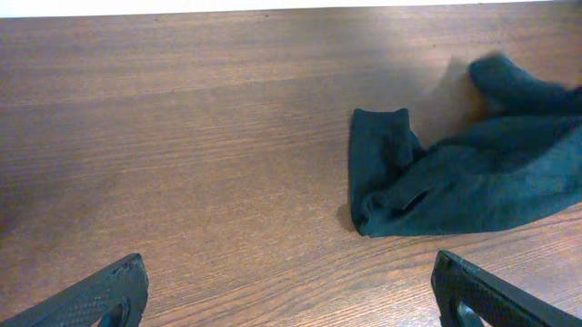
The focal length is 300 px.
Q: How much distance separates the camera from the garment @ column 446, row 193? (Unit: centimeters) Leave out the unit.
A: 33.3
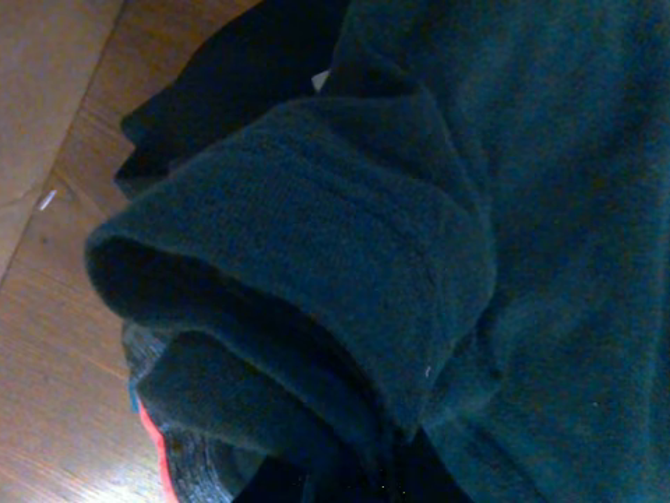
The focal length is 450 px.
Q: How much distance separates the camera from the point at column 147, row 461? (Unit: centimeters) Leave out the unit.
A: 33.9
